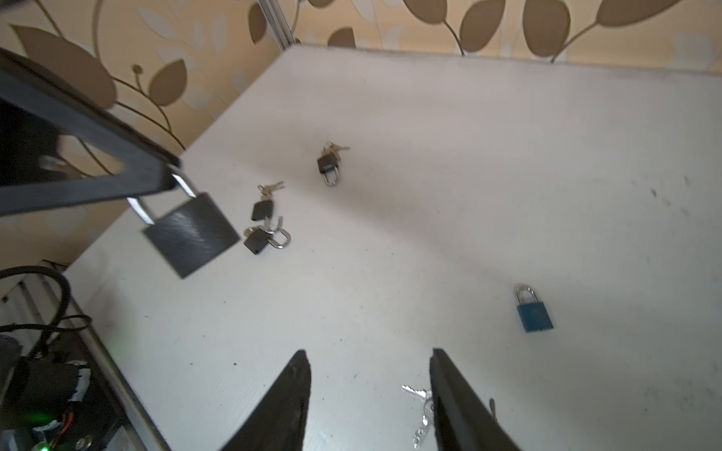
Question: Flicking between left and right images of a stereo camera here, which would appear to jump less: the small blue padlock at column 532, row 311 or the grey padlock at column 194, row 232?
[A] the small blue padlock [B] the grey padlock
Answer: [A]

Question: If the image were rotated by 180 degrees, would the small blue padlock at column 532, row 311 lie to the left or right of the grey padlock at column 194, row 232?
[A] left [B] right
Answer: [A]

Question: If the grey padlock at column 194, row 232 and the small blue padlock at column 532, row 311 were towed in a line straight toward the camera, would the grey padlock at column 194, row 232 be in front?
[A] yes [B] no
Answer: [A]

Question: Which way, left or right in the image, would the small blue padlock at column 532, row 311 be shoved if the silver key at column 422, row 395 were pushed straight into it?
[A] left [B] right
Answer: [B]

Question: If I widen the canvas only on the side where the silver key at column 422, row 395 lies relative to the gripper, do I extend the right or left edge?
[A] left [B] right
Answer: [B]

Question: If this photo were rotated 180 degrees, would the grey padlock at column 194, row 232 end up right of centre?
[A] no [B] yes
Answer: [B]

